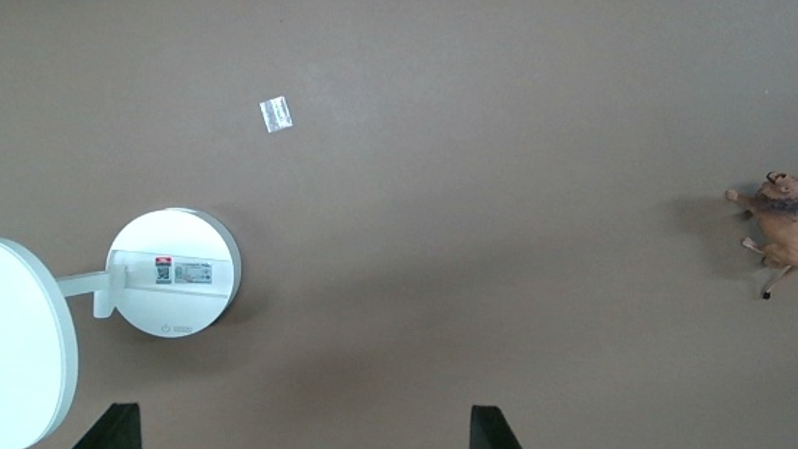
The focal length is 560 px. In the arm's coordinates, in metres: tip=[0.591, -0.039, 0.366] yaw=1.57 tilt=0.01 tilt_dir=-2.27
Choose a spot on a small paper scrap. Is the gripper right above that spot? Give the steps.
Small paper scrap: pixel (276, 114)
Where the gripper would land: (336, 240)
Gap right in the image ≈ -0.054 m
Gap up in the image ≈ 0.122 m
Image right, in the arm's axes = (cos(yaw), sin(yaw)) = (cos(1.57), sin(1.57)) = (0.001, 1.000)
Image up, in the arm's axes = (-sin(yaw), cos(yaw)) = (-1.000, 0.001)
Move = gap right × image right + gap up × image up = -0.054 × (0.001, 1.000) + 0.122 × (-1.000, 0.001) = (-0.122, -0.054) m
Target = tip + move = (0.591, -0.039) + (-0.122, -0.054) = (0.469, -0.093) m
Length of the move = √((-0.122)² + (-0.054)²) = 0.133 m
Lined up (within 0.02 m)? 0.133 ≥ 0.02, so no
